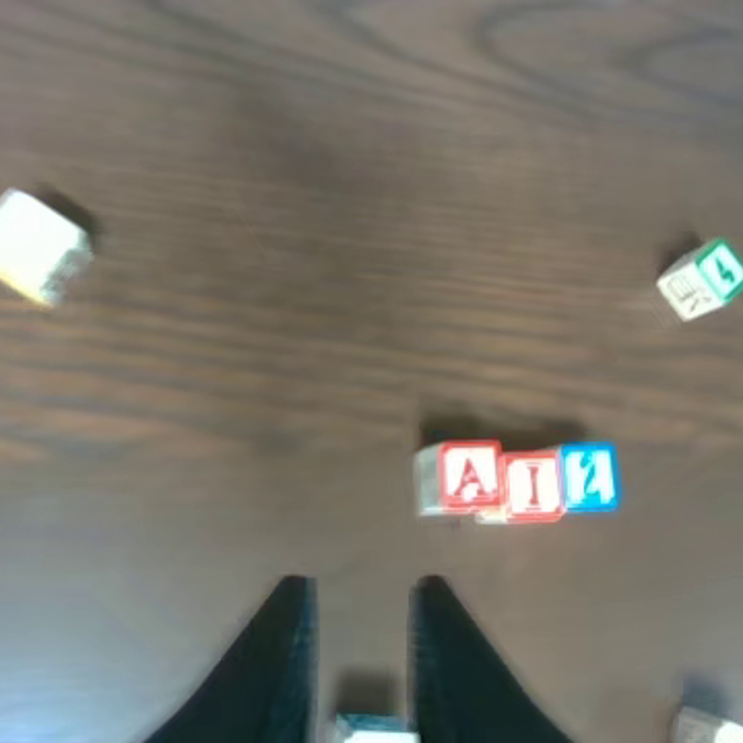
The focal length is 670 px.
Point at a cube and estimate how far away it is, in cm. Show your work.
Pixel: (589, 463)
Edges: (589, 444), (589, 510)
Span in pixels = 510 − 444 = 66 px
Real span ≈ 3.1 cm
Depth = focal length × real span / span in pixels = 670 × 3.1 / 66 = 31.5 cm
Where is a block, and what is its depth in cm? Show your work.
Pixel: (25, 240)
Edges: (2, 280), (54, 213)
Span in pixels = √((54 − 2)² + (280 − 213)²) = 85 px
Real span ≈ 3.5 cm
Depth = focal length × real span / span in pixels = 670 × 3.5 / 85 = 27.6 cm
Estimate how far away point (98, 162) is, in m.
0.315
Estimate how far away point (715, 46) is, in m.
0.452
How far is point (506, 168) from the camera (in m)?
0.380
